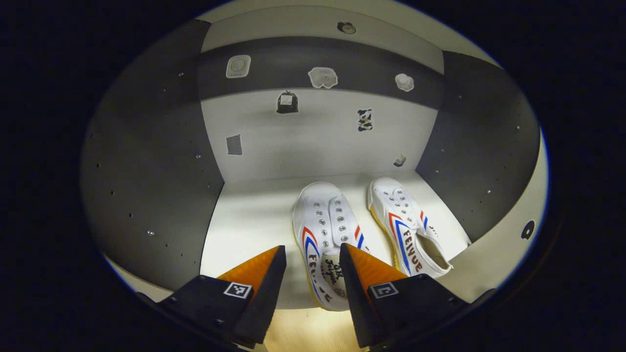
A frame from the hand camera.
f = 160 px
Is it the spot at (385,136) or the spot at (224,221) that's closer to the camera?

The spot at (224,221)

Looking at this photo, what's the depth of the back wall at (313,142) in m?

0.284 m

From where this photo was taken, how far away is the spot at (222,211) in m?

0.244 m

what depth is the spot at (408,72) at
Use m.

0.190 m

Is the spot at (413,113) nearer to the camera than the spot at (256,96), or the other way round?

The spot at (256,96)

I'd like the distance from the camera to the spot at (403,94). Use m.

0.227 m

What is the Euclidean distance between the back wall at (313,142) and the spot at (385,136) in m?

0.153 m

